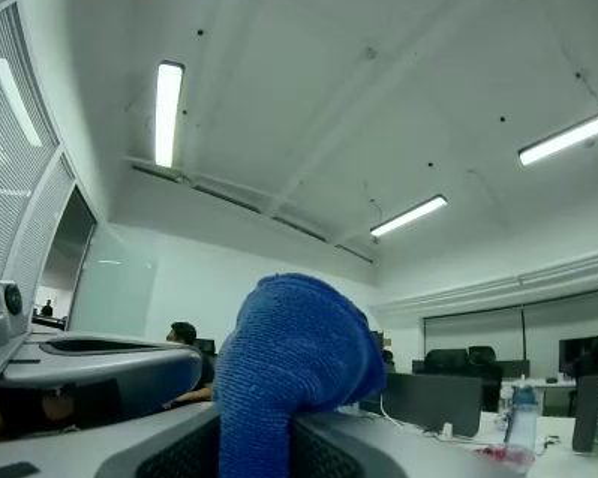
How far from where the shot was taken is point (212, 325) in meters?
2.709

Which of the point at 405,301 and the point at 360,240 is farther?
the point at 360,240

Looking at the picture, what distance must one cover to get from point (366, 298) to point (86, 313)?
4.676 metres

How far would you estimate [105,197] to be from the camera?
2307 millimetres

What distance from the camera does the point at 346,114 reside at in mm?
2339

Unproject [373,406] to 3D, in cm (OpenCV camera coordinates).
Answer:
(45.3, 88.0, 101.8)

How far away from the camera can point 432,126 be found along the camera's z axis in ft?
7.921

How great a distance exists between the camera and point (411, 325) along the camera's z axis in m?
3.976

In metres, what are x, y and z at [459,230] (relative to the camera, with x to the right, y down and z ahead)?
(2.650, -0.250, 3.555)

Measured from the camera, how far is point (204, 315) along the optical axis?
2713 millimetres

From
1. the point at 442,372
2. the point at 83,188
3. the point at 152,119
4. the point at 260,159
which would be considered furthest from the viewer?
the point at 260,159

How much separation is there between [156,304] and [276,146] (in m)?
2.576

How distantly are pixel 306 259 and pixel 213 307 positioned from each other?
189.4 cm

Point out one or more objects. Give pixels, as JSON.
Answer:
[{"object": "blue cloth", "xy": [270, 405]}]

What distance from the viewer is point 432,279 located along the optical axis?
3.792m

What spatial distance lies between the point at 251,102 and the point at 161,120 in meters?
1.041

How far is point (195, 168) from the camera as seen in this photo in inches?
126.90

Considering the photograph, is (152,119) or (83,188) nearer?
(83,188)
